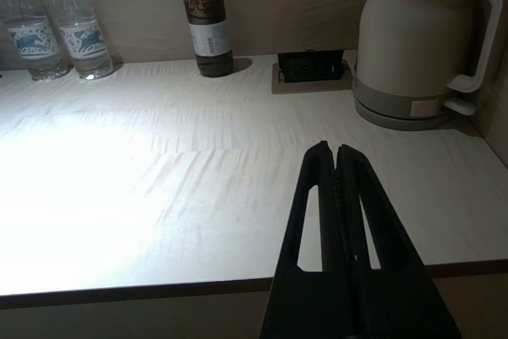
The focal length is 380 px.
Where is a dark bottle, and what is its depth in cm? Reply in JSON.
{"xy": [205, 37], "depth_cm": 61.7}
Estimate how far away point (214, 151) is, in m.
0.477
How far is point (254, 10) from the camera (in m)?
0.685
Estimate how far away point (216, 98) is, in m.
0.596
